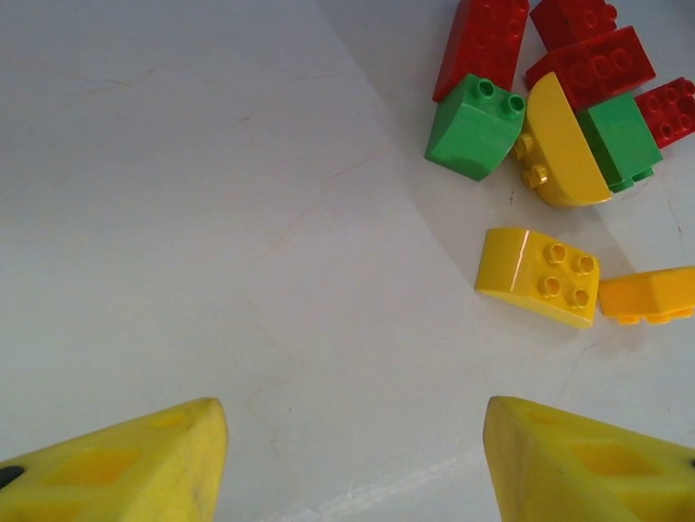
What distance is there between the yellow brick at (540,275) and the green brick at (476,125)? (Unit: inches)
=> 2.9
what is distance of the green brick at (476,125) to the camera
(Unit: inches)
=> 7.3
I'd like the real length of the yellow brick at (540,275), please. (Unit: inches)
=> 2.2
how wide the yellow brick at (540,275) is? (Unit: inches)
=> 1.3
